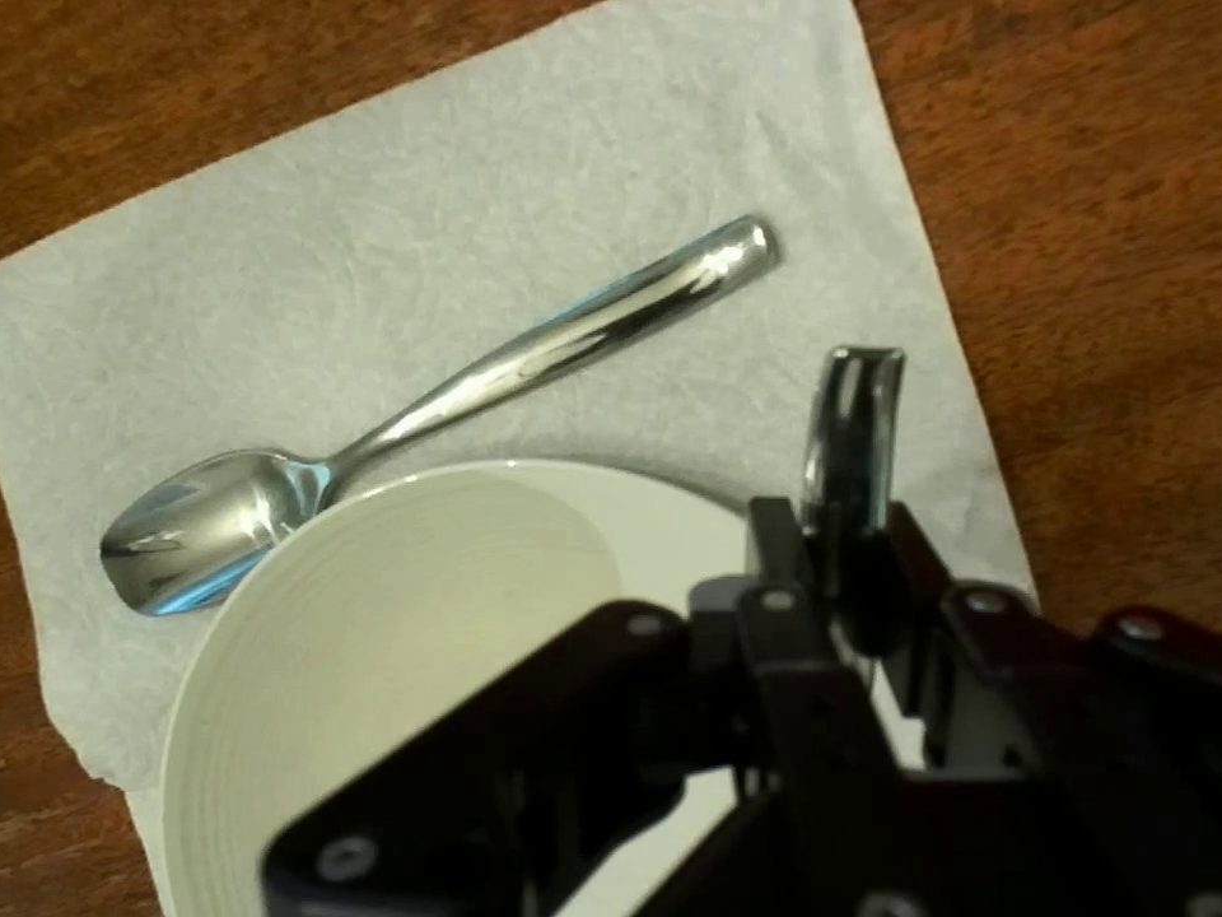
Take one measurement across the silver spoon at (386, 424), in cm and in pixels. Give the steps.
Actual size: about 18.3 cm
Edge pixels: (115, 588), (672, 252)
Apparent size = sqrt((672 - 115)^2 + (588 - 252)^2) = 650 px
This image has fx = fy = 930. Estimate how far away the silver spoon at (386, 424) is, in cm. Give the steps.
Distance from the camera = focal length * actual size / apparent size = 930 * 18.3 / 650 = 26.2 cm
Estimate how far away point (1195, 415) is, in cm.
23.3
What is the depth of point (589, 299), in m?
0.25
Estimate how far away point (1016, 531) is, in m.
0.24
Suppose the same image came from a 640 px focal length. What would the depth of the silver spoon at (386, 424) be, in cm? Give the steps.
Distance from the camera = focal length * actual size / apparent size = 640 * 18.3 / 650 = 18.0 cm
